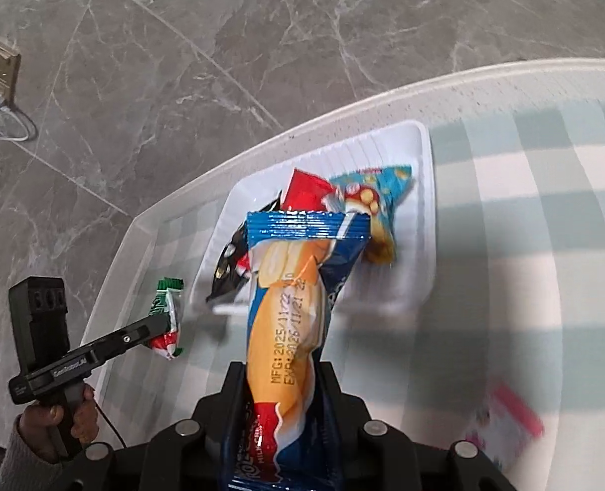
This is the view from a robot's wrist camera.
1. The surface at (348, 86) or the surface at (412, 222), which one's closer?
The surface at (412, 222)
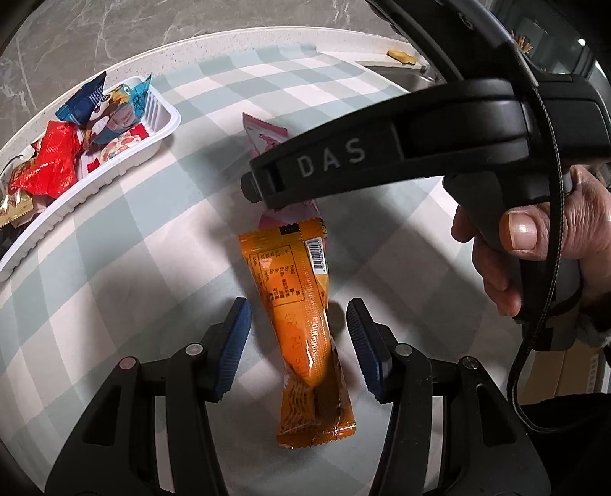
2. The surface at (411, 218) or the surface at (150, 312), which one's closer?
The surface at (150, 312)
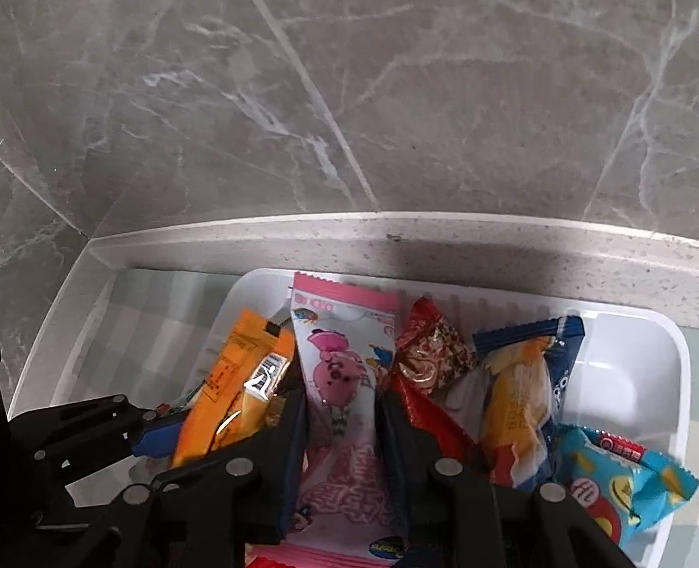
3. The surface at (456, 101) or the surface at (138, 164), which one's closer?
The surface at (456, 101)
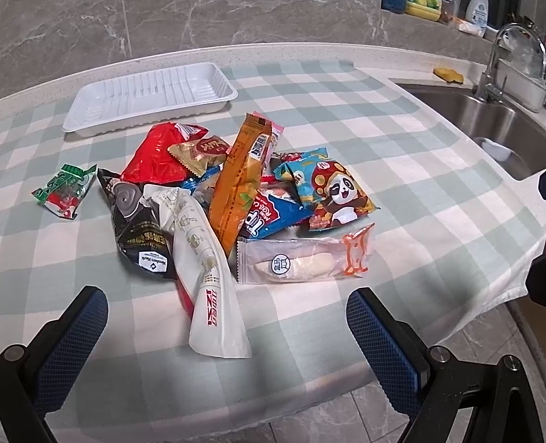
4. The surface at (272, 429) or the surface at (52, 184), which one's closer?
The surface at (52, 184)
